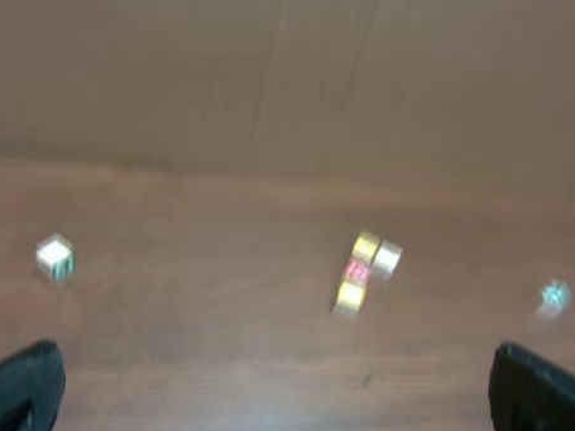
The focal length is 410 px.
Tell me which of the spot at x=552, y=397 and the spot at x=378, y=291 is more distant from the lens. the spot at x=378, y=291
Which of the spot at x=229, y=13 and the spot at x=523, y=377 is at the greater distance from the camera? the spot at x=229, y=13
Tell me which of the spot at x=192, y=12 and the spot at x=201, y=152 sits nearer to the lens. the spot at x=192, y=12
